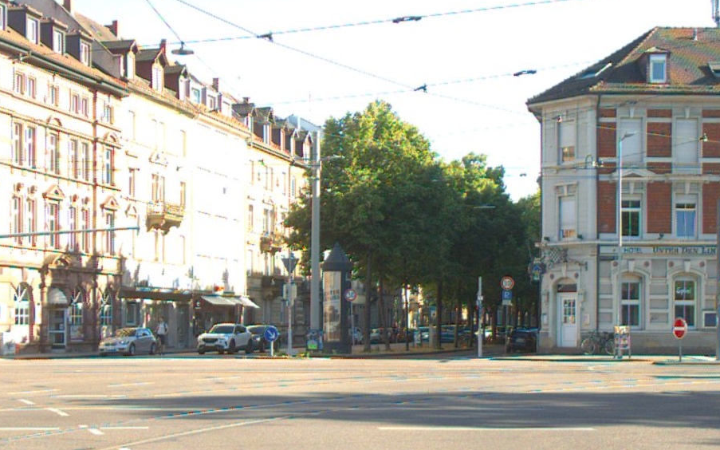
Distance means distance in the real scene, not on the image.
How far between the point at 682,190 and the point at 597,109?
5.18 meters

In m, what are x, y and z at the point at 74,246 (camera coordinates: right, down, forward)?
(-15.84, 1.12, 71.05)

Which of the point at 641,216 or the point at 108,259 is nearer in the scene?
the point at 641,216

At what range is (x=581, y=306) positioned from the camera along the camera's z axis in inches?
2295

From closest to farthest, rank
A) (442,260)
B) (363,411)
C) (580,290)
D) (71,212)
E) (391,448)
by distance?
1. (391,448)
2. (363,411)
3. (580,290)
4. (71,212)
5. (442,260)

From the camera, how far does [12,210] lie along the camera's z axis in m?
64.0

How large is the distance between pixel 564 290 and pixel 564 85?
9.16 metres

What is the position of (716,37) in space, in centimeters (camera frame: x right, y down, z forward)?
(1722, -861, 6346)

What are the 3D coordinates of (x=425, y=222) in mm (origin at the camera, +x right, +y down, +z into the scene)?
(3489, -114, 69248)

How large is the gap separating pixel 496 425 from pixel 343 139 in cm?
5316

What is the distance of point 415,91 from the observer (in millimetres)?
23974

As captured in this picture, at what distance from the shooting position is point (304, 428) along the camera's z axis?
644 inches

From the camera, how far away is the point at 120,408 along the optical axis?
62.9 feet

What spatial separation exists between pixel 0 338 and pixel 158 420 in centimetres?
4723

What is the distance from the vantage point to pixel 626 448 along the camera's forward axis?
14.6 meters

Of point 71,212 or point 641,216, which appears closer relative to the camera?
point 641,216

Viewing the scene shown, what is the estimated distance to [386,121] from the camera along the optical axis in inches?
2768

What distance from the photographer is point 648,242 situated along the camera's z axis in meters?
58.1

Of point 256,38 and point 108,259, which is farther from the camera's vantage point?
point 108,259

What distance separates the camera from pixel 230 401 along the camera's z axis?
20975 millimetres

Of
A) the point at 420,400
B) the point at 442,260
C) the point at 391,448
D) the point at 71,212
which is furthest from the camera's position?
the point at 442,260

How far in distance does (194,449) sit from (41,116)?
56.5 meters

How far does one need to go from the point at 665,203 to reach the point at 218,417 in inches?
1722
